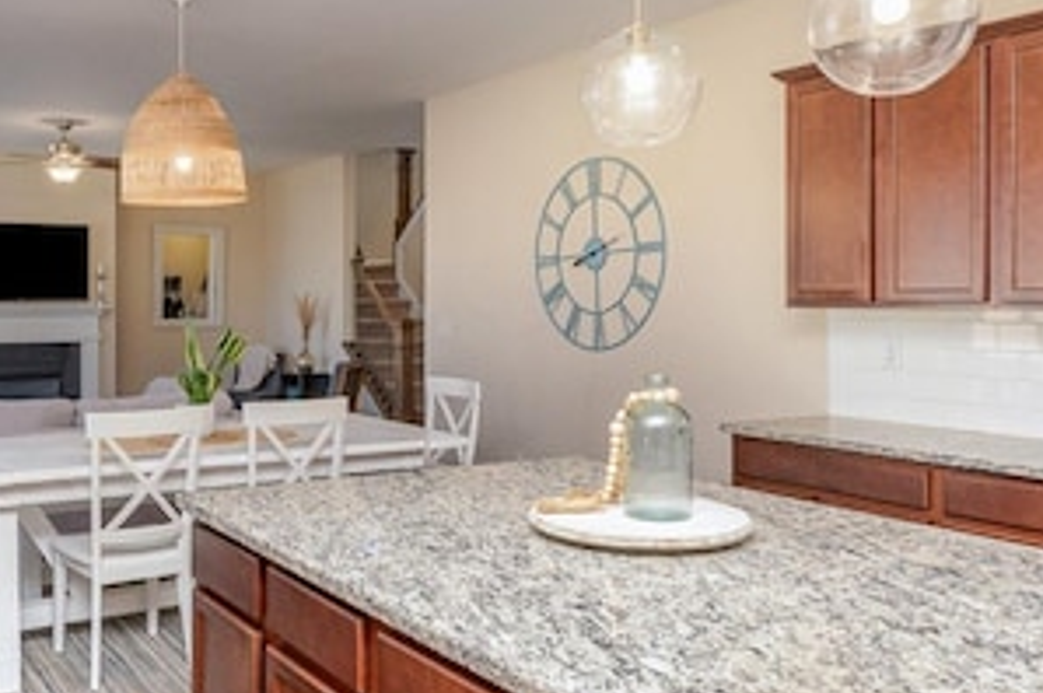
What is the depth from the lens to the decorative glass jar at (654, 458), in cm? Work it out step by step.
Edge pixels: (659, 378), (658, 522)
True span across the line of sight ≈ 27.7 cm
Span in the image = sqrt((659 - 658)^2 + (522 - 378)^2) = 144 px
Focal length ≈ 1090 px
Distance from the camera = focal length * true span / span in the image = 1090 * 27.7 / 144 = 209.7 cm
